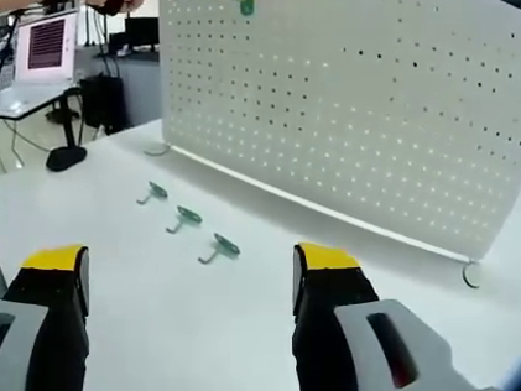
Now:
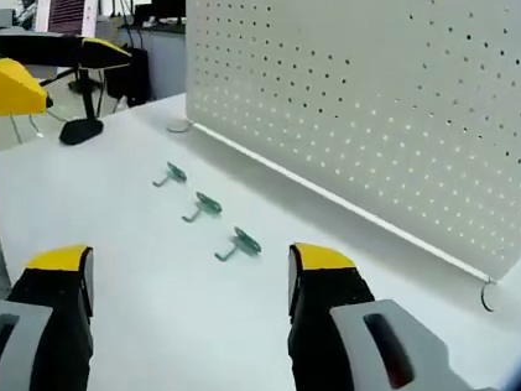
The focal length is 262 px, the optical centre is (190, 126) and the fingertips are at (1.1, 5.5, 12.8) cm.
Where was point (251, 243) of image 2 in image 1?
[230, 246]
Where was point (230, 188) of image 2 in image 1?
[208, 201]
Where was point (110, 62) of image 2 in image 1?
[88, 91]
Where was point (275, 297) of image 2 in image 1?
[256, 293]
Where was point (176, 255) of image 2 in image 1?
[162, 262]
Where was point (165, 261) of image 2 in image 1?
[152, 268]
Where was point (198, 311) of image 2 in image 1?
[186, 309]
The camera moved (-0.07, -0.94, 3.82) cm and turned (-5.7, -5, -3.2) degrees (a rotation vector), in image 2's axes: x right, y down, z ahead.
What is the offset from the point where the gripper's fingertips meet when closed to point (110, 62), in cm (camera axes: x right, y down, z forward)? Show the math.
Match in image 1: (88, 91)
Lens distortion: small
Corrected for the turn = (88, 91) rotated by (5.7, 5, 3.2) degrees = (115, 60)
Shift in x = 115 − 110 = 5 px, too small to triangulate
Depth by eye ≈ 21.7 cm
Right of the camera ≈ -7.0 cm
Down from the camera ≈ -5.7 cm
From the fingertips = (right, down, depth) − fingertips = (-7.0, -5.7, 21.7) − (1.1, 5.5, 12.8) = (-8.1, -11.2, 8.9) cm
Between the fingers? no
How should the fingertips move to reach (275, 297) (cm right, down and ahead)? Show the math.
Match in image 1: (256, 293)
Lens distortion: too large to triangulate
Depth by eye ≈ 22.0 cm
Right of the camera ≈ 8.8 cm
Down from the camera ≈ 17.7 cm
From the fingertips = (right, down, depth) − fingertips = (8.8, 17.7, 22.0) − (1.1, 5.5, 12.8) = (7.7, 12.2, 9.2) cm
Between the fingers? no
